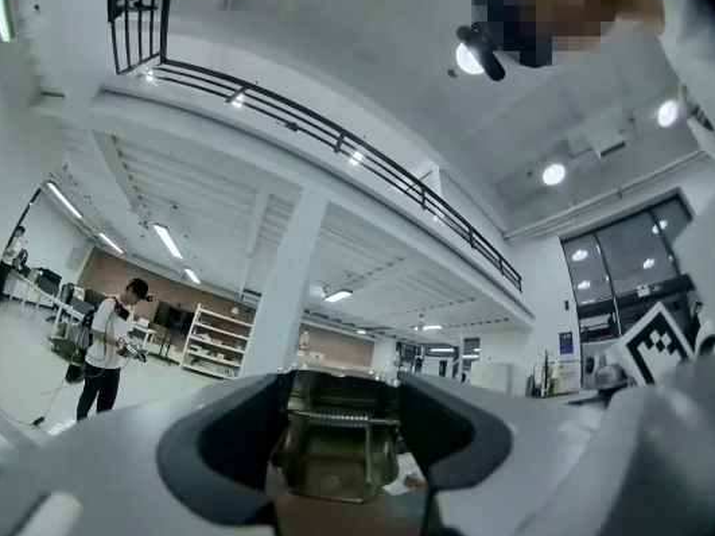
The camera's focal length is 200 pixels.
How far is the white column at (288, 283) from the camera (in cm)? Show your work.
Physical span ≈ 26.5 cm
Opposite edges: (267, 277), (308, 289)
Span in the image = √((308 − 267)² + (289 − 277)²) = 43 px
Distance = focal length × physical span / span in the image = 200 × 26.5 / 43 = 123.3 cm
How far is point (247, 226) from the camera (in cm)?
248.2
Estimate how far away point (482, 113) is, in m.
2.444
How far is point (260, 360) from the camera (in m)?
1.023
